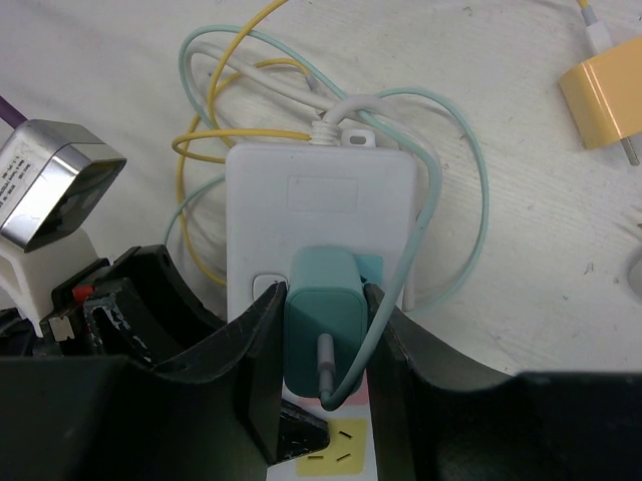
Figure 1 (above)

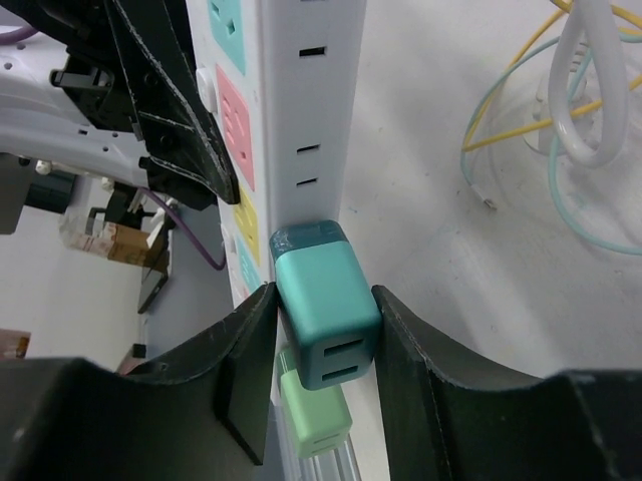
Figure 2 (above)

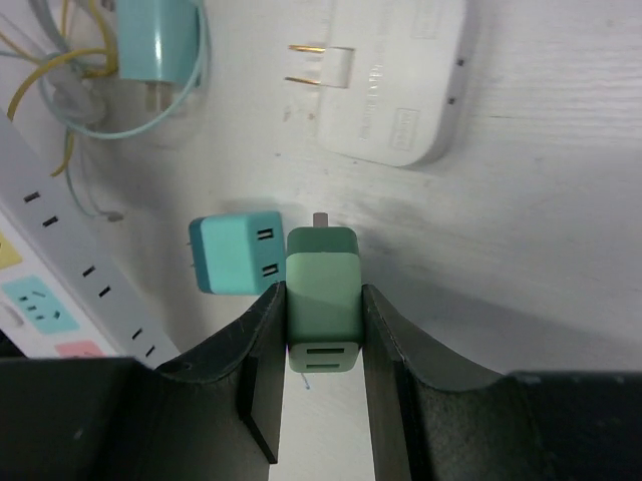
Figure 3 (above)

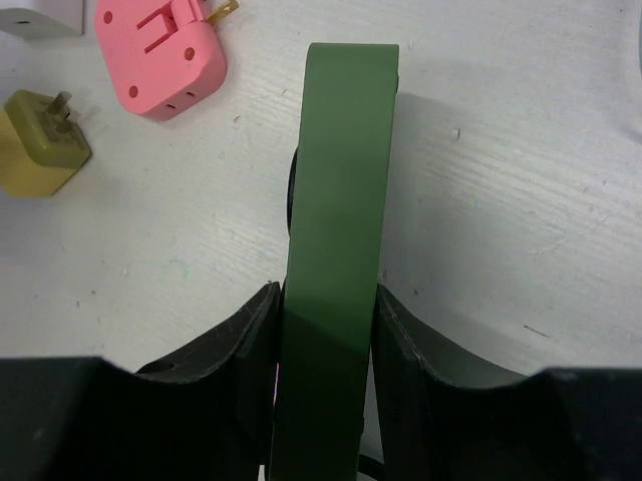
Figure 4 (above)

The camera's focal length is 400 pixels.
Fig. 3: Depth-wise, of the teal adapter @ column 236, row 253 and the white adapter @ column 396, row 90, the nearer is the white adapter.
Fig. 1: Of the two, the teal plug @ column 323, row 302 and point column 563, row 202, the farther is point column 563, row 202.
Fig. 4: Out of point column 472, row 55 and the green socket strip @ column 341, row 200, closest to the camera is the green socket strip @ column 341, row 200.
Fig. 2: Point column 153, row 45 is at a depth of 16.0 cm.
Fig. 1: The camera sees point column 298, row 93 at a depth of 22.8 cm.
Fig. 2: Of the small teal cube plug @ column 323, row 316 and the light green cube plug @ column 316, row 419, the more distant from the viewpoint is the light green cube plug.
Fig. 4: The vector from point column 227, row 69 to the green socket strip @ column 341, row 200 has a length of 11.2 cm.
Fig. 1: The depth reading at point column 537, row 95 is 21.6 cm.
